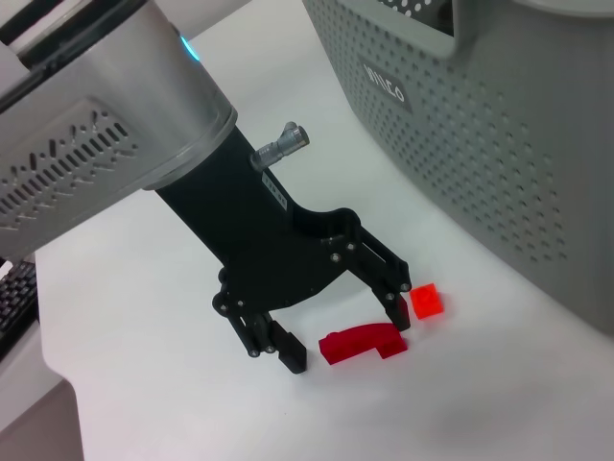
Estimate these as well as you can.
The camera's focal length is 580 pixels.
object width the small orange cube: 16 mm
distance between the small orange cube @ column 427, row 302 and the curved red block @ column 363, row 342: 44 mm
the small orange cube camera distance: 333 mm
